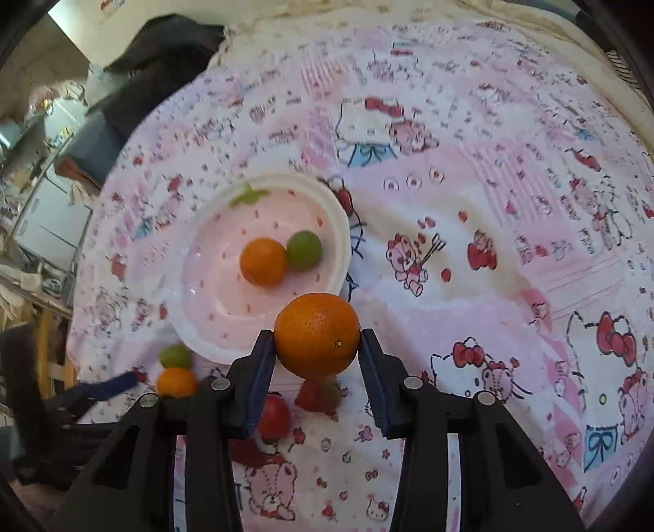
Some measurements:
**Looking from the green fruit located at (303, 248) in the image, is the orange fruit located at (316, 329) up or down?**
down

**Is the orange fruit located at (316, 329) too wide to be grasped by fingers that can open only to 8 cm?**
no

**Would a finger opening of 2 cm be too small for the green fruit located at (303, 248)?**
yes

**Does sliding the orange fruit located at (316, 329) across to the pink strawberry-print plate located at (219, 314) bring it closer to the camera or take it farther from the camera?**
farther

